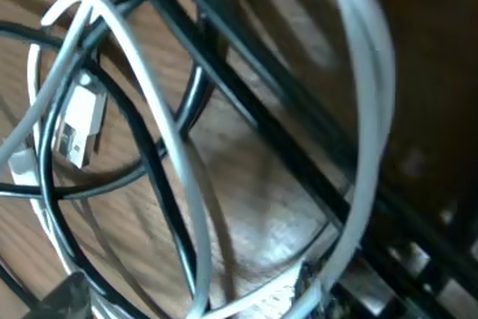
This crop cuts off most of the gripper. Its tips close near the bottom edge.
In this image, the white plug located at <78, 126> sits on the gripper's left.
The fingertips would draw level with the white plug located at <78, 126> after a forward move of 5 centimeters.
